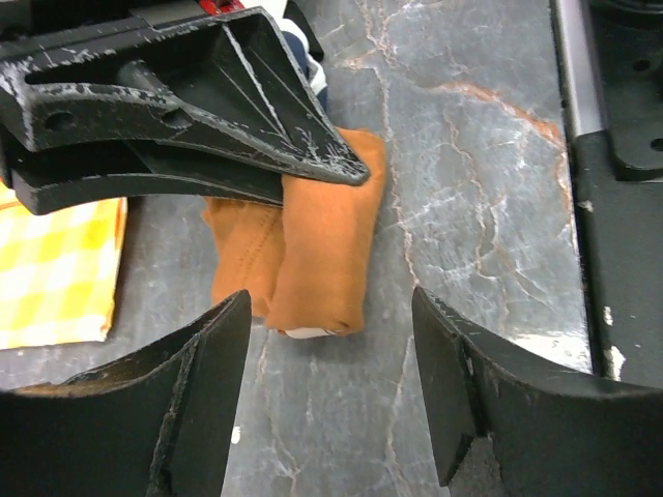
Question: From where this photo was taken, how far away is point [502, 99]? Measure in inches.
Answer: 7.9 in

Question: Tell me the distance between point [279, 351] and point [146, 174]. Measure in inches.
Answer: 4.0 in

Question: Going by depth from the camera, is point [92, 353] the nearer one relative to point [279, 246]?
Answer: no

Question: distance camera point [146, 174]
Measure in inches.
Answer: 6.1 in

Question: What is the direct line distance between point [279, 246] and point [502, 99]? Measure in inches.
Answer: 5.2 in

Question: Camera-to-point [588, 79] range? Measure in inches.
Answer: 7.3 in

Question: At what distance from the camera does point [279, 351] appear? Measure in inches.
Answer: 7.8 in

